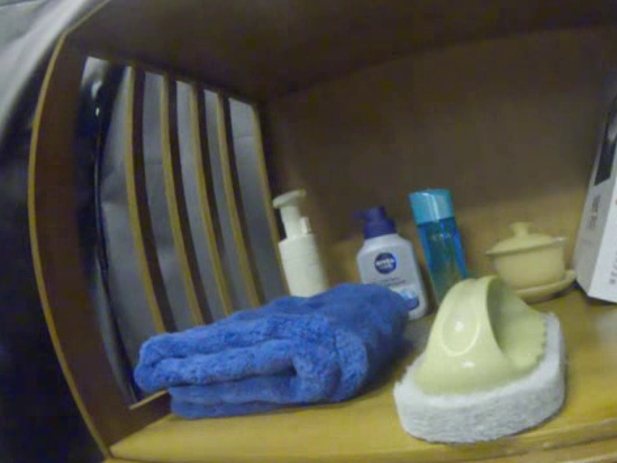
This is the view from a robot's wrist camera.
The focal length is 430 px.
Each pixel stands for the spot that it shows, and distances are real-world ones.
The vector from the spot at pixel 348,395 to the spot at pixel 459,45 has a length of 48.6 centimetres.
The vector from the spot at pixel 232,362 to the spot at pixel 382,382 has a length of 9.2 centimetres.
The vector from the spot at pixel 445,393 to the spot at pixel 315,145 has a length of 46.8 centimetres.
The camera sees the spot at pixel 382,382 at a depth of 23.9 centimetres.
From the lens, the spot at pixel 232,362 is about 24.2 centimetres away.
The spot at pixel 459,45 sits 48.3 centimetres from the camera.
